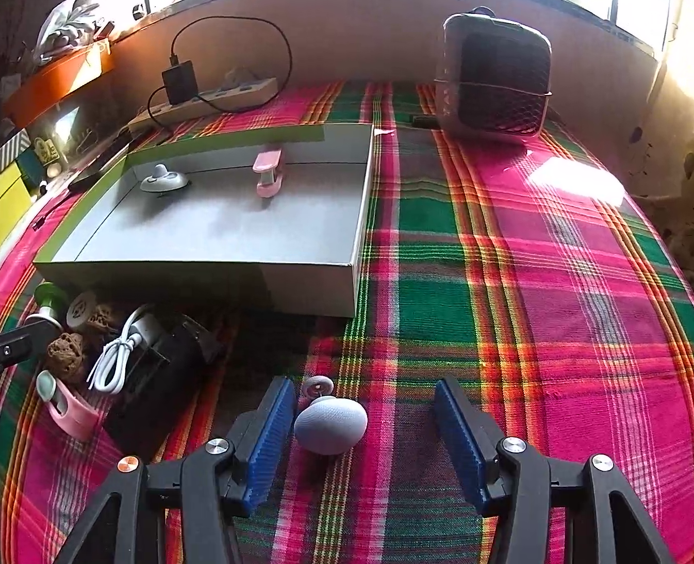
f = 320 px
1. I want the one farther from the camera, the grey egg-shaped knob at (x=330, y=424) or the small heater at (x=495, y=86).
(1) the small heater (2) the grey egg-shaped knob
(1) the small heater
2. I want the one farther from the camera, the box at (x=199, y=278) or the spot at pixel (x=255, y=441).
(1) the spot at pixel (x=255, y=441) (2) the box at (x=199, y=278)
(2) the box at (x=199, y=278)
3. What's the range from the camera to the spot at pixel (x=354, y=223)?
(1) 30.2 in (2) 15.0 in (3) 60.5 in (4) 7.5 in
(4) 7.5 in
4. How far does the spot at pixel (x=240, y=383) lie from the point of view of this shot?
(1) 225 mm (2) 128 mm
(2) 128 mm
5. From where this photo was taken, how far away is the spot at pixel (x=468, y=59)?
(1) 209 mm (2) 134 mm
(1) 209 mm
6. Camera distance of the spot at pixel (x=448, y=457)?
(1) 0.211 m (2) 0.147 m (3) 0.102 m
(3) 0.102 m
